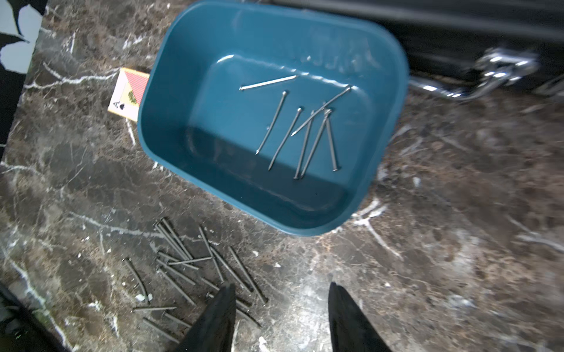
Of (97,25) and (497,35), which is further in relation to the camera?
(97,25)

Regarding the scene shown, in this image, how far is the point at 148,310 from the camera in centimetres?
26.9

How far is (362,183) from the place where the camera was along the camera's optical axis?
0.466 feet

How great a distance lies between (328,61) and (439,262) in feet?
0.67

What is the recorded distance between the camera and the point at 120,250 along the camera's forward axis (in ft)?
0.97

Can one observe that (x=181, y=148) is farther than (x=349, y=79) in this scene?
Yes

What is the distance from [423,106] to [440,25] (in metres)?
0.07

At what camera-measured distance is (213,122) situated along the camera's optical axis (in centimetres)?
26.0

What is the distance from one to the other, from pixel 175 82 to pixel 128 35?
19.5cm

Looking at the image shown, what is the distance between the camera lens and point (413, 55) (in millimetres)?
173

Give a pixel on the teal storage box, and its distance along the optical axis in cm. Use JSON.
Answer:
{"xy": [159, 91], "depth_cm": 22.9}

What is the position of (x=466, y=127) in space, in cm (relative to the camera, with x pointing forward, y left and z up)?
(18.1, -17.2, 4.5)

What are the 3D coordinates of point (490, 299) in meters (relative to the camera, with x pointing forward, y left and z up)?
(0.165, -0.178, -0.093)

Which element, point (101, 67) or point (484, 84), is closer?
point (484, 84)

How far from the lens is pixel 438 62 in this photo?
0.556ft

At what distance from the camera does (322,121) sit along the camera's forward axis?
217 mm

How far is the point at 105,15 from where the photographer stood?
1.165ft

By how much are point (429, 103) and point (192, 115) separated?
27.5 centimetres
